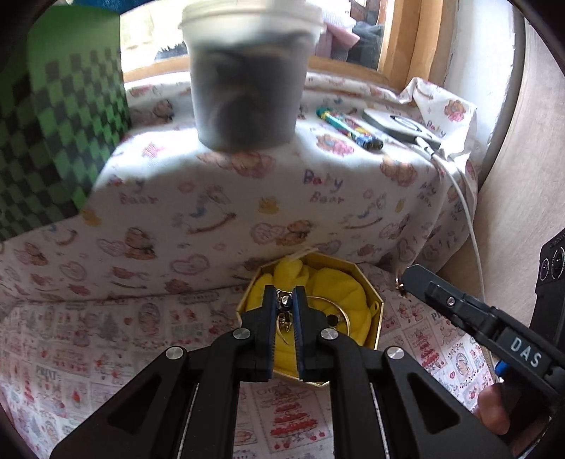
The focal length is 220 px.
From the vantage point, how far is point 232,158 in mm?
125

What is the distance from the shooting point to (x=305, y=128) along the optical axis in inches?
6.54

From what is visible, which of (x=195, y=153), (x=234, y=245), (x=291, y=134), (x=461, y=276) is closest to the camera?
(x=195, y=153)

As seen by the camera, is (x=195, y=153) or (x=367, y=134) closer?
(x=195, y=153)

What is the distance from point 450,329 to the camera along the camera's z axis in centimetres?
20.7

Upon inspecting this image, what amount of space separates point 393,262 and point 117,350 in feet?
1.146

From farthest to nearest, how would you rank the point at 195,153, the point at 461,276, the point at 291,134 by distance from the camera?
the point at 461,276 → the point at 291,134 → the point at 195,153

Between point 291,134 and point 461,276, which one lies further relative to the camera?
point 461,276

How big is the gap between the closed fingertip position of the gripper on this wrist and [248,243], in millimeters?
60

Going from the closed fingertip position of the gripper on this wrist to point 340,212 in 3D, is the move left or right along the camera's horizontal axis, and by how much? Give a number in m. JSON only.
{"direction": "right", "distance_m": 0.047}

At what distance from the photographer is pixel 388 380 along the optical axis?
0.056 m

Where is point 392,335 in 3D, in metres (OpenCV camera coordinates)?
(0.121, 0.109, 0.195)

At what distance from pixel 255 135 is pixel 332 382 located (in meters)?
0.138

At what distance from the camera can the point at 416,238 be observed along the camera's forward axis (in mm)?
220

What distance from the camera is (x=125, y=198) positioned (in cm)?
11.1

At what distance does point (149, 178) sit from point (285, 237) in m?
0.117

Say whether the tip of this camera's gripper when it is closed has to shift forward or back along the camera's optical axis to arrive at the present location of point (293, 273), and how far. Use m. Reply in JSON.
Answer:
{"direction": "forward", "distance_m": 0.053}

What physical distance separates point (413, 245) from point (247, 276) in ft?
0.644

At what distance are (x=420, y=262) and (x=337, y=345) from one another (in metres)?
0.320

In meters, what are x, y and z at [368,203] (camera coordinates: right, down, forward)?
(0.072, -0.026, 0.166)

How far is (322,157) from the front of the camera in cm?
13.9

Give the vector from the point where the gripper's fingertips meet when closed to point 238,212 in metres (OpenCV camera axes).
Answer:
(-0.030, -0.051, 0.018)

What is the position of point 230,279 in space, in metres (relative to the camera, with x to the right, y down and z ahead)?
(-0.050, 0.043, 0.209)

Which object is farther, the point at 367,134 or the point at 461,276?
the point at 461,276

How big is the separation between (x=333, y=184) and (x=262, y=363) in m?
0.119

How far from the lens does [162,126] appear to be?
0.159 meters

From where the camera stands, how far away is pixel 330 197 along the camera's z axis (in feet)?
0.499
